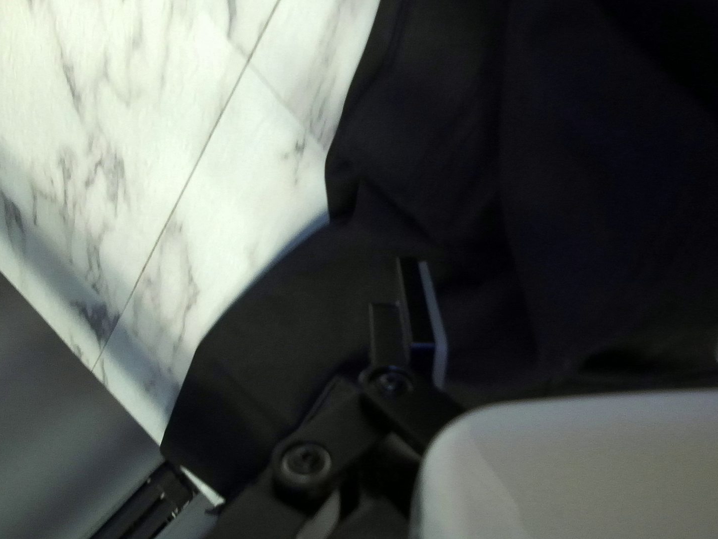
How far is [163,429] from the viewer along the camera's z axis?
1.804ft

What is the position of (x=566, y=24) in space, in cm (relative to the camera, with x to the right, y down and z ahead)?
(5.5, -6.5, 14.8)

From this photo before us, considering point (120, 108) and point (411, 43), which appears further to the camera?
point (120, 108)

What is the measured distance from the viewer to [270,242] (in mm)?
299

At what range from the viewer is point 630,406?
8.0 cm

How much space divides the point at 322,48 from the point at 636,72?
4.76 inches

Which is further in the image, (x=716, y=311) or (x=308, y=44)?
(x=308, y=44)

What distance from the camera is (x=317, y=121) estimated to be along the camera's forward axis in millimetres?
239

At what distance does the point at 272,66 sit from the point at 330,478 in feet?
0.63

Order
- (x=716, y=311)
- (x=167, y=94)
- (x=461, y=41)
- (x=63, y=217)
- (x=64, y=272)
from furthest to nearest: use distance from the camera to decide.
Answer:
(x=64, y=272)
(x=63, y=217)
(x=167, y=94)
(x=461, y=41)
(x=716, y=311)

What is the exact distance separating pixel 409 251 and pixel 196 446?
360 mm

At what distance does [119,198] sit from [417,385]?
32.0 centimetres

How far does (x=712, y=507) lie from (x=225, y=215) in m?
0.28

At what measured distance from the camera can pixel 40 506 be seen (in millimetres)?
529

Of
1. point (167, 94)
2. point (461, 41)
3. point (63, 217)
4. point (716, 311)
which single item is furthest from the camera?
point (63, 217)

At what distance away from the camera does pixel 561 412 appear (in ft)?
0.26

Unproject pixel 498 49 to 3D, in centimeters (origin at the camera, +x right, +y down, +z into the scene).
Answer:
(4.3, -6.8, 17.1)

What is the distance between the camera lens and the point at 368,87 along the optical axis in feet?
0.64

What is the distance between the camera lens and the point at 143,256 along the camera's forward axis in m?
0.39

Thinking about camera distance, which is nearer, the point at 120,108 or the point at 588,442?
the point at 588,442

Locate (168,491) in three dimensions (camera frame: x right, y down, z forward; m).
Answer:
(-0.207, 0.241, 0.585)

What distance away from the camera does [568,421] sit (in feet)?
0.26

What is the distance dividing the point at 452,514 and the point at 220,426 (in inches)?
16.04
